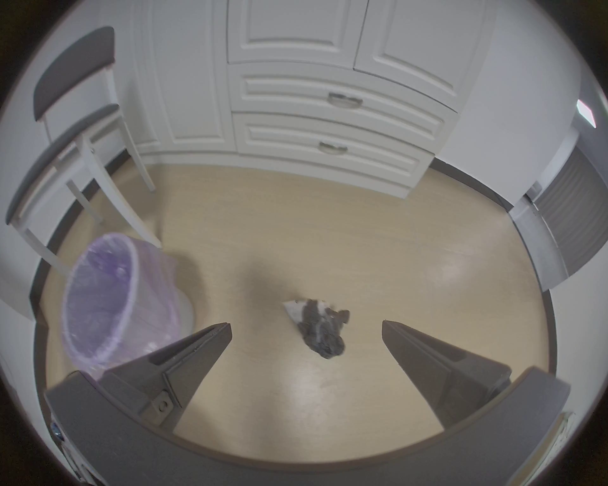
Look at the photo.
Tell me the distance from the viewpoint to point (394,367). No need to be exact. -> 34cm
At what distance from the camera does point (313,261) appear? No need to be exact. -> 48cm
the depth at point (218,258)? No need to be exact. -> 45cm
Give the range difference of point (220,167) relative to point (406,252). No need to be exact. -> 16cm
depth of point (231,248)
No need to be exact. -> 47cm
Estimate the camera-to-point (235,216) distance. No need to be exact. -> 54cm
